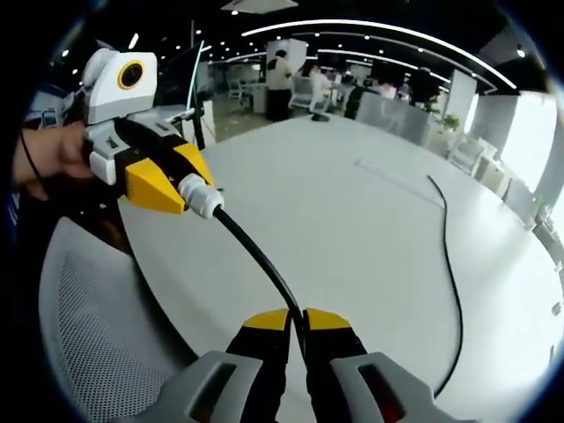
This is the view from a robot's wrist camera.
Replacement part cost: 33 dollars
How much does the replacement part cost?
The replacement part costs 33 dollars.

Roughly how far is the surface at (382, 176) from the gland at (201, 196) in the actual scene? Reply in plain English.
distance from the surface at (382, 176) to the gland at (201, 196) is roughly 0.510 m

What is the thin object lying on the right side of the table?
A black cable

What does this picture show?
A fisheye view of a white table in an office, where yellow-tipped grippers are holding a black cable.

